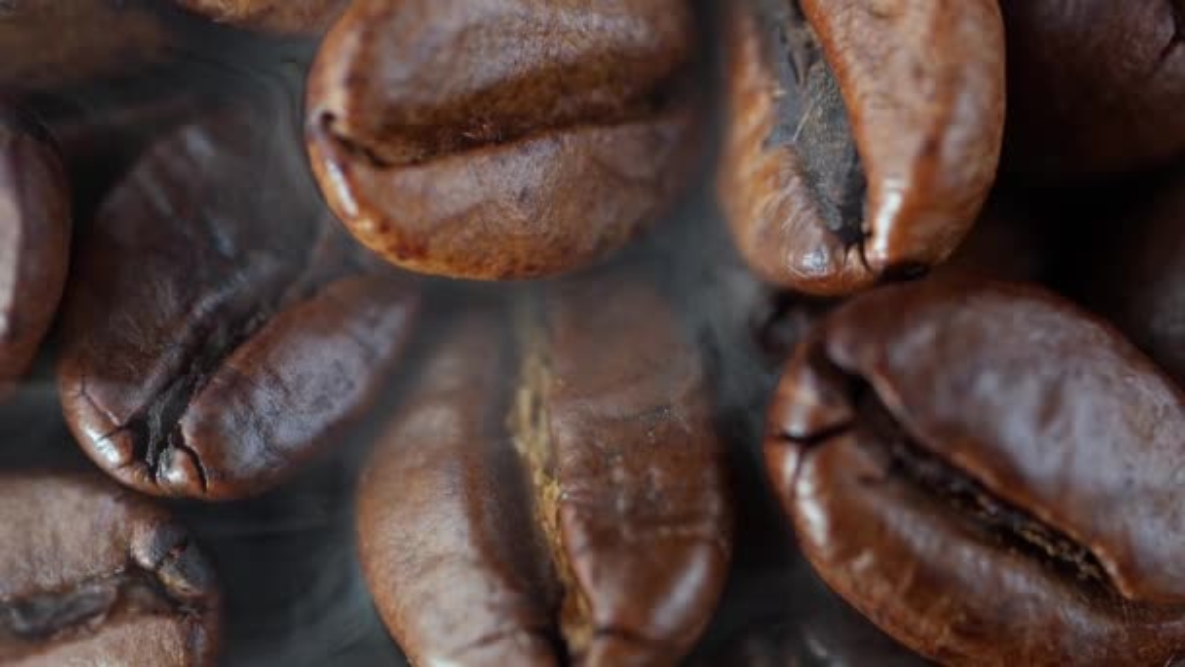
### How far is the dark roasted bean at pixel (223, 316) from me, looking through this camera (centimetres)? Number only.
5.1

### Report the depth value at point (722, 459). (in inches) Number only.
2.0

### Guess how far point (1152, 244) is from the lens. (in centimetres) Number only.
5.3

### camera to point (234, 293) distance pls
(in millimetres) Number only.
51

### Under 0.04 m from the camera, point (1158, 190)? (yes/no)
No.

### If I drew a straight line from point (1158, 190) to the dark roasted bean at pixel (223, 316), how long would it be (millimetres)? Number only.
27

